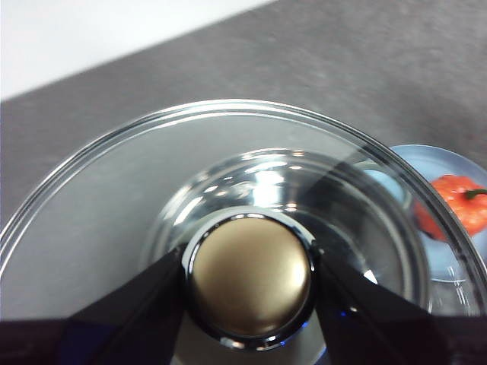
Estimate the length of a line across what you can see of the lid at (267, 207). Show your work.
Actual size ~ 19.4 cm
Opposite edges: (18, 210), (445, 206)
Size in pixels = sqrt((445 - 18)**2 + (210 - 206)**2) = 427 px
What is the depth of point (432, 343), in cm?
5.5
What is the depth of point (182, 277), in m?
0.111
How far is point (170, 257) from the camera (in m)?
0.115
